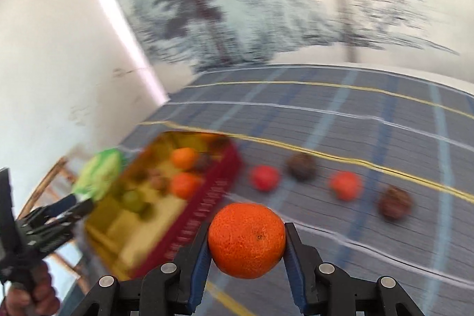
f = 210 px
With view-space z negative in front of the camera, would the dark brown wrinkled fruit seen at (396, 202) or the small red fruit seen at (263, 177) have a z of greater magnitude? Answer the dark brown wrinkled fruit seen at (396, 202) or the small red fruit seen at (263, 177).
the small red fruit
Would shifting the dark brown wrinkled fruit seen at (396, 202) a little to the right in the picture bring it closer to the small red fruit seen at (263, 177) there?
no
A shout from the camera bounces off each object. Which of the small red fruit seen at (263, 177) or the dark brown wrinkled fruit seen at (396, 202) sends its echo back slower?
the small red fruit
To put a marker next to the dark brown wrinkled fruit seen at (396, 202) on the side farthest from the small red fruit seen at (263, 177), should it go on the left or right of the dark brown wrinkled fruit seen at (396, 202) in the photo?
right
